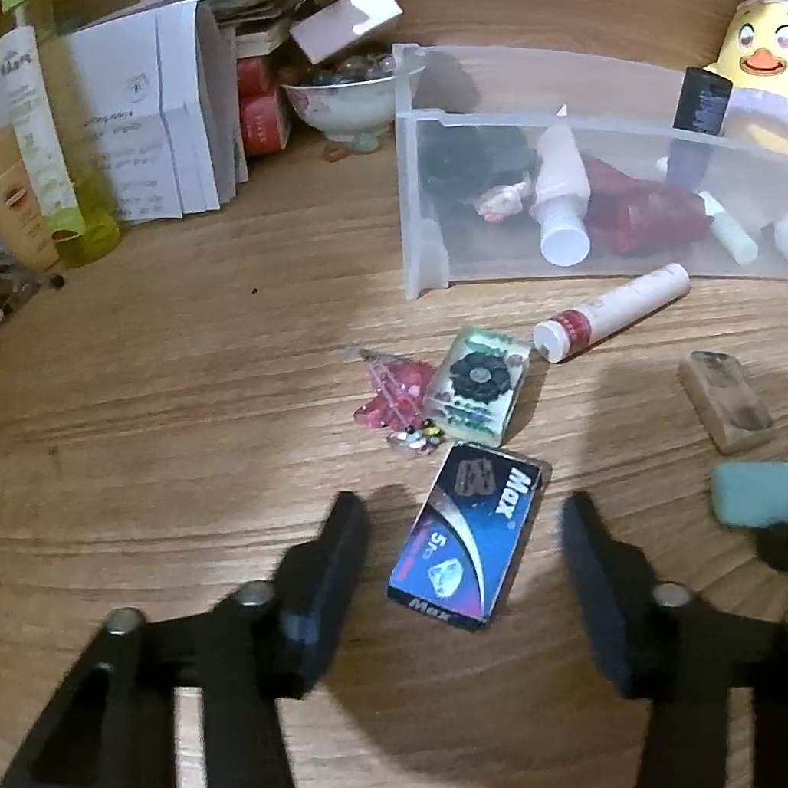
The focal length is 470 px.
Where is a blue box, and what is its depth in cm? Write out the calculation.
Position in the image: (467, 534)
Edge pixels: (420, 511), (517, 553)
Span in the image = sqrt((517 - 420)^2 + (553 - 511)^2) = 106 px
Real span: about 2.8 cm
Depth = focal length * real span / span in the image = 470 * 2.8 / 106 = 12.4 cm
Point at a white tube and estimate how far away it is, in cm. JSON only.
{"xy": [561, 337], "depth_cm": 15.9}
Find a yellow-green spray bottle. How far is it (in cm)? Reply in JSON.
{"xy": [83, 230], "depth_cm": 19.9}
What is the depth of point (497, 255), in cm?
18.6
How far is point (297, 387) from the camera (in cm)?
15.9
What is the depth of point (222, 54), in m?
0.198
